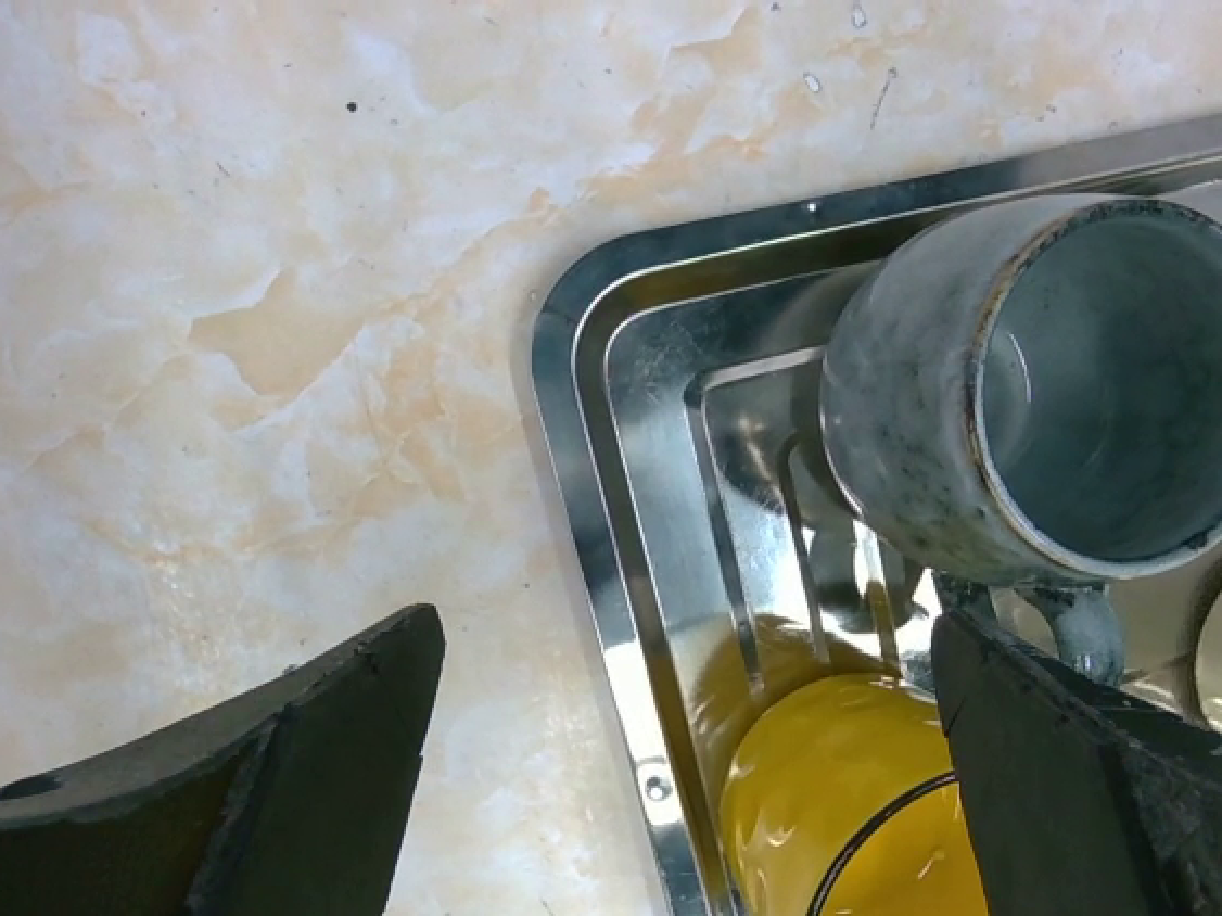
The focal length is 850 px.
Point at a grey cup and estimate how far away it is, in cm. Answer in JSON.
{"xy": [1053, 380], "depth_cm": 24.5}
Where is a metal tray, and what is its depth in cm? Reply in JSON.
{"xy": [736, 584], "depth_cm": 25.4}
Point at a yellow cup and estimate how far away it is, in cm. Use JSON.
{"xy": [841, 823], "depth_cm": 18.3}
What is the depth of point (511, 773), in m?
0.247
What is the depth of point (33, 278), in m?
0.210
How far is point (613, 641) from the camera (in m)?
0.244
